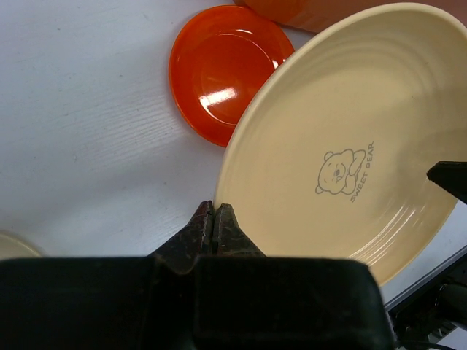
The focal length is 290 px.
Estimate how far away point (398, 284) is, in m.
0.419
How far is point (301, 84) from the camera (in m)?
0.144
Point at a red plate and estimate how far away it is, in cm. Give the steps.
Location: (229, 49)
Opposite edges: (183, 116), (256, 15)
Apparent size = √((256 − 183)² + (116 − 15)²) = 125 px
Physical size ≈ 13.4 cm
Distance = focal length × physical size / apparent size = 290 × 13.4 / 125 = 31.1 cm
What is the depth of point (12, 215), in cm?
25.8
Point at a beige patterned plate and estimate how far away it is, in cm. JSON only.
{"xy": [334, 145], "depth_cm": 17.5}
